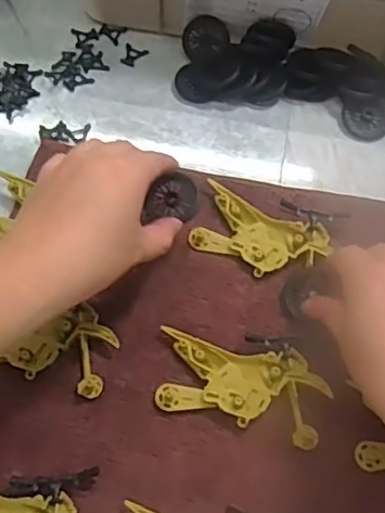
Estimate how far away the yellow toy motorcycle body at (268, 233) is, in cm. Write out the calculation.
Edge pixels: (214, 202), (331, 249)
Actual size ≈ 8.7 cm
Apparent size = √((331 − 214)² + (249 − 202)²) = 126 px
Focal length ≈ 650 px
Depth = focal length × actual size ÷ apparent size = 650 × 8.7 ÷ 126 = 44.9 cm
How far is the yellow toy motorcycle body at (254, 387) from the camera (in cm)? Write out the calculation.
Edge pixels: (172, 348), (332, 393)
Actual size ≈ 10.2 cm
Apparent size = √((332 − 172)² + (393 − 348)²) = 166 px
Depth = focal length × actual size ÷ apparent size = 650 × 10.2 ÷ 166 = 39.9 cm
